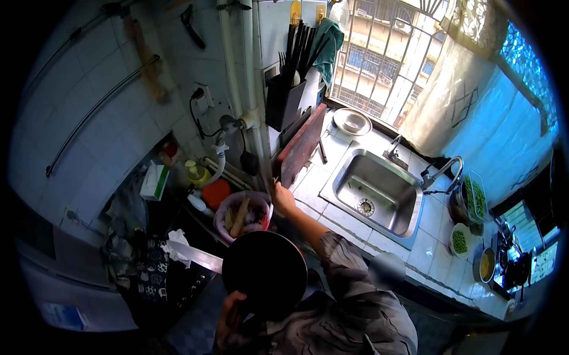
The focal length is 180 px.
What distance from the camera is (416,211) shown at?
74.4 centimetres

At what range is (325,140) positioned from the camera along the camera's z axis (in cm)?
93.4

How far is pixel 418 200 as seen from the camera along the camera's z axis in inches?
30.37

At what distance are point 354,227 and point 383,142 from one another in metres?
0.573

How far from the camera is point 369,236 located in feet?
2.271

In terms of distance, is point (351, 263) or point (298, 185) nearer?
point (351, 263)

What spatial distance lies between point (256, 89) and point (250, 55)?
0.299 ft

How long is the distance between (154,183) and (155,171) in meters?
0.046

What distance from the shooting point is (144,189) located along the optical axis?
1.798 feet

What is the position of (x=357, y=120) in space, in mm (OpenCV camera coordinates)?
(394, -349, 930)

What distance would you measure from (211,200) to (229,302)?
0.485 meters

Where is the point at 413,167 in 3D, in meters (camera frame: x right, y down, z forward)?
(0.721, -0.089, 0.867)

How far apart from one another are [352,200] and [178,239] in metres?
0.891

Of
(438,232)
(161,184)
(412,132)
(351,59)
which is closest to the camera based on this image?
(161,184)

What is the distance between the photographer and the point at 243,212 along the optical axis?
73.7 cm

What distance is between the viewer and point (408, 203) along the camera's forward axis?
848 millimetres

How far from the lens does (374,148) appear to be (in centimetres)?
93.0

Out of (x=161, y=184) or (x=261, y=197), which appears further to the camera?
(x=261, y=197)

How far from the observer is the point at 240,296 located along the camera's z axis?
33.8 cm

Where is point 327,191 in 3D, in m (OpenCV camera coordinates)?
(0.175, 0.039, 0.785)

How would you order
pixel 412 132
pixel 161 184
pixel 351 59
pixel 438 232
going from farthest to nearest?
pixel 351 59, pixel 412 132, pixel 438 232, pixel 161 184

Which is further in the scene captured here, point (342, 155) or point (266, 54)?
point (342, 155)

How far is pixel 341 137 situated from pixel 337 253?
0.727m
